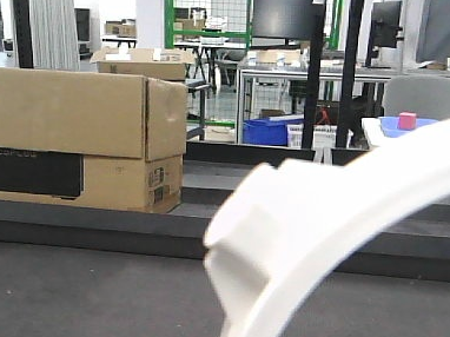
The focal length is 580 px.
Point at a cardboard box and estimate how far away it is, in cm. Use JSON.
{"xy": [91, 139], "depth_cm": 95.9}
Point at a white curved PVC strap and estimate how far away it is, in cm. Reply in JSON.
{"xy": [297, 218], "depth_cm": 8.8}
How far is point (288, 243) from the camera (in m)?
0.09
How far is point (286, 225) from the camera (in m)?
0.09
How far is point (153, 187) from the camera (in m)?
1.02
